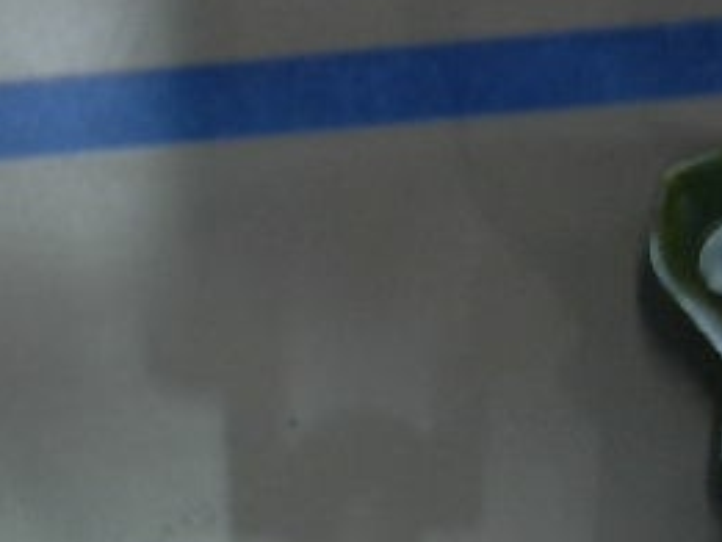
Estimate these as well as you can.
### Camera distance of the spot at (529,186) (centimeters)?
around 17.3 cm

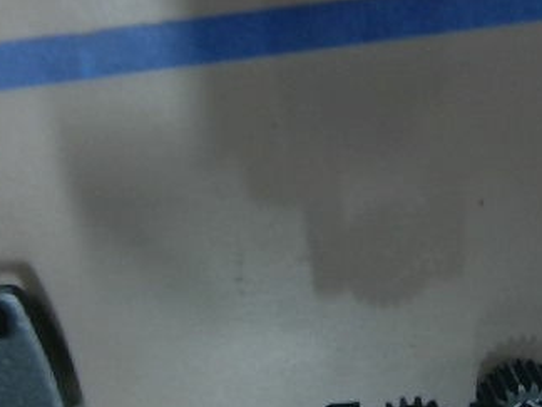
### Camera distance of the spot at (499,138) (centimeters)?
around 17.3 cm

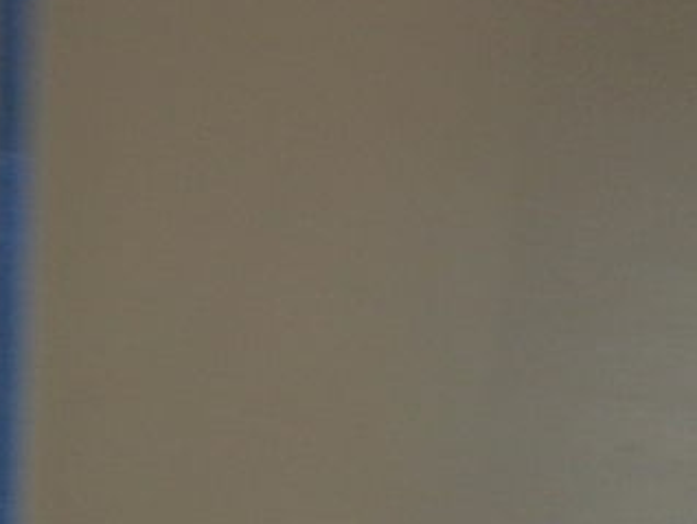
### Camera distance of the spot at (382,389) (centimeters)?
around 27.2 cm

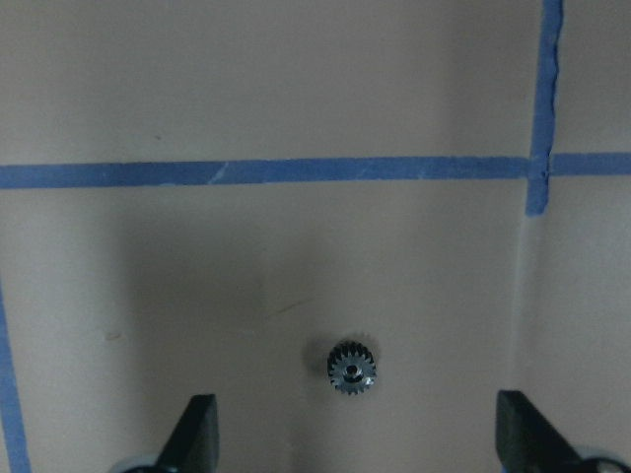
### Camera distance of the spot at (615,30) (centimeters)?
around 18.8 cm

